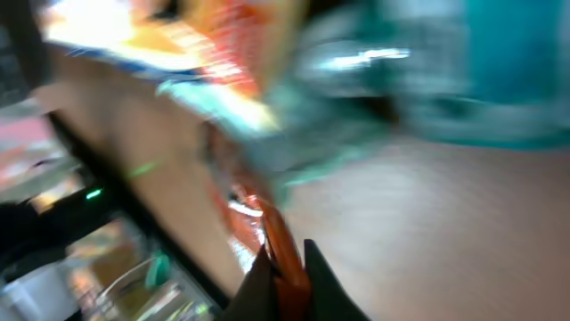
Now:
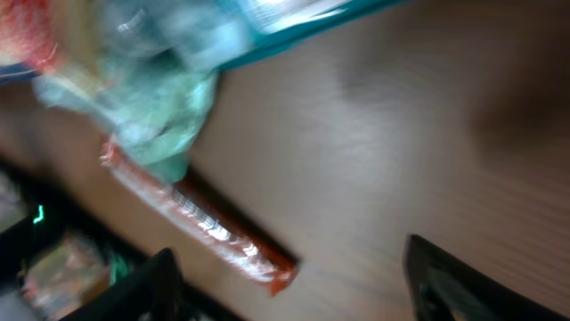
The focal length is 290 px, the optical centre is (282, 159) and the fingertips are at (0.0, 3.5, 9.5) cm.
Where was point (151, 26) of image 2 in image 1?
[375, 77]
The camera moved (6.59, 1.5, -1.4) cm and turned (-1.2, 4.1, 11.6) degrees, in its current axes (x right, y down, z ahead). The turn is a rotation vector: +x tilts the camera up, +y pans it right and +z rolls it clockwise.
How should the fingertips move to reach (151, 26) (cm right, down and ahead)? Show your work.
Same point in image 1: (375, 77)
Lens distortion: small
With the camera's turn undone = (375, 77) rotated by (1.2, -4.1, -11.6) degrees = (335, 57)
Parallax in x = 335 - 151 = 184 px
Pixels from centre = 335 - 282 = 53 px
Depth = (focal length × move right - pixels from centre × move ahead) / parallax = (290 × 6.59 - 53 × (-1.4)) / 184 = (1911.1 - (-74.2)) / 184 = 1985.3 / 184 = 10.8 cm
Right of the camera = (x - centre x) × depth / focal length = (151 - 282) × 10.8 / 290 = -4.9 cm
Down from the camera = (y - centre y) × depth / focal length = (26 - 159) × 10.8 / 290 = -5.0 cm
From the fingertips = (right, down, depth) - fingertips = (-4.9, -5.0, 10.8) - (0.0, 3.5, 9.5) = (-4.9, -8.5, 1.3) cm
Between the fingers? no
